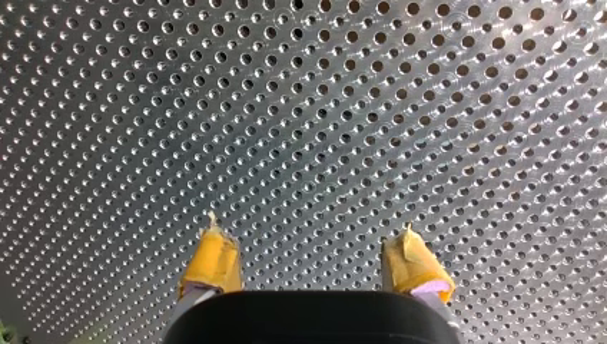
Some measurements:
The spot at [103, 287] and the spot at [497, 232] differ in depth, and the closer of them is the spot at [497, 232].
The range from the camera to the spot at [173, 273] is 18.5 inches.
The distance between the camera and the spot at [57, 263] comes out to 19.4 inches.
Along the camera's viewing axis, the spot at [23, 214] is 18.2 inches out.
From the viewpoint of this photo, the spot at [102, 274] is 19.3 inches away.
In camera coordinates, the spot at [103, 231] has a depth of 17.9 inches.
